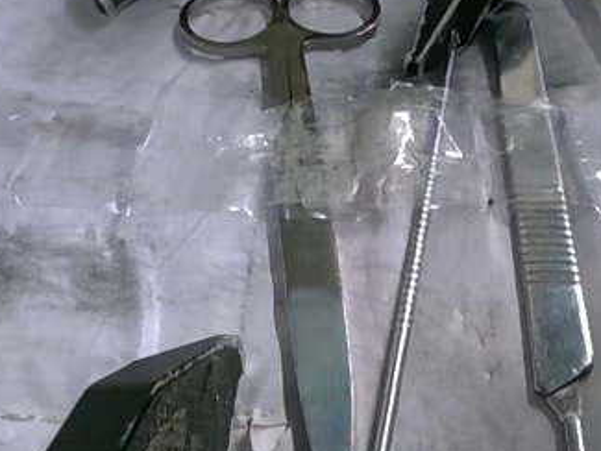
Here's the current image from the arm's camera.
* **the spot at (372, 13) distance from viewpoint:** 0.167 m.
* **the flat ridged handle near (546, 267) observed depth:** 0.106 m.
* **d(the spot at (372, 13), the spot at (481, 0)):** 0.028 m.
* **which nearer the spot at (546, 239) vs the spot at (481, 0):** The spot at (546, 239).
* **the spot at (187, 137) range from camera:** 0.140 m.
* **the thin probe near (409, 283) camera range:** 0.109 m.
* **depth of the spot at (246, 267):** 0.115 m.
